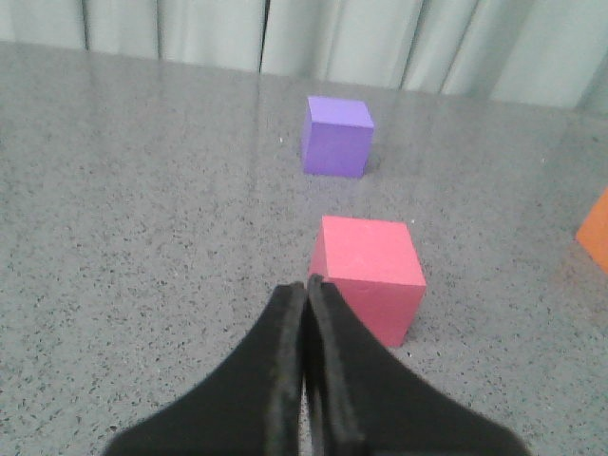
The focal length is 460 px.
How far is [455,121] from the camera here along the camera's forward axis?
63.0 centimetres

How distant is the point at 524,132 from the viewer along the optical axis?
2.066 feet

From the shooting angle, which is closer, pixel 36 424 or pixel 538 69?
pixel 36 424

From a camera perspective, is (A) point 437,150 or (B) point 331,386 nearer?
(B) point 331,386

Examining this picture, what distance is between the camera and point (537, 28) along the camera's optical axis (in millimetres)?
672

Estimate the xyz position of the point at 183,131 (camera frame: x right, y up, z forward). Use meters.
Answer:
(-0.130, 0.081, 0.500)

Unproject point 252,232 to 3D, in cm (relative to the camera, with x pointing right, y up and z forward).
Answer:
(-4.3, -2.1, 38.1)

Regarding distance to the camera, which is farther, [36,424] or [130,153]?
[130,153]

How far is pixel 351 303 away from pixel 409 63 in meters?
0.506

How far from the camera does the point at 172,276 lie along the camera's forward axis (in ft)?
1.084

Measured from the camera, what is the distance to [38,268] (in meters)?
0.320

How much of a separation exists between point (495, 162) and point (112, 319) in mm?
440

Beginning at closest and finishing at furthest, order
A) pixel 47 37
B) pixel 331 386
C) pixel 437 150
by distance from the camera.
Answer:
pixel 331 386, pixel 437 150, pixel 47 37

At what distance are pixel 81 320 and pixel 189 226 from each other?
0.111 m

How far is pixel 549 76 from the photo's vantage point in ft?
2.355

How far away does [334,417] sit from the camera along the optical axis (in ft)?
0.223

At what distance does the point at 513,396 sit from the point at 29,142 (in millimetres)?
451

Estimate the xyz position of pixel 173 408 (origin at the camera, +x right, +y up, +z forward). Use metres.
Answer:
(-0.018, -0.028, 0.065)

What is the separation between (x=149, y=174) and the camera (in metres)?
0.427

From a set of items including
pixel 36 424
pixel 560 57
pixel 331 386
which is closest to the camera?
pixel 331 386

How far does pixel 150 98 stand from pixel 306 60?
0.236m

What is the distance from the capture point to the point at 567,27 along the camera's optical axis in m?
0.673

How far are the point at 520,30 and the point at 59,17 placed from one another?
635mm
